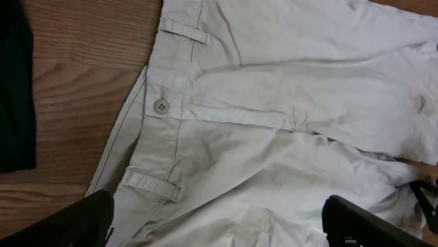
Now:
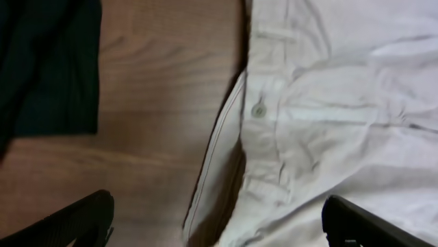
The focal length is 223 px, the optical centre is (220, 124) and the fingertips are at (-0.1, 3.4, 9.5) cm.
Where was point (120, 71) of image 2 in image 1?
[57, 100]
